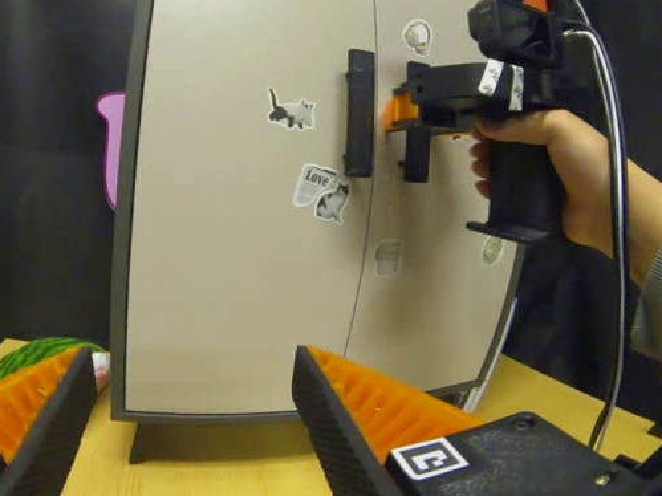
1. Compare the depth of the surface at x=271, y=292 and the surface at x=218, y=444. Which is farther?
the surface at x=218, y=444
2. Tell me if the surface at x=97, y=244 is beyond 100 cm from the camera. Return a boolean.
false
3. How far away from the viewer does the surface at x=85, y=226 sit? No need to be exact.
71 cm
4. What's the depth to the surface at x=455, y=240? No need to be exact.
52 cm
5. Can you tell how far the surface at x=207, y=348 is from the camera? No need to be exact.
44 cm
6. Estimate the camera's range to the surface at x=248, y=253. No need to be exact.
42 cm
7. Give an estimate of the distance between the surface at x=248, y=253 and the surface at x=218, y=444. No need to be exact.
39 cm
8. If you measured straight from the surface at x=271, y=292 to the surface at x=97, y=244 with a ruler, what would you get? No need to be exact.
48 cm
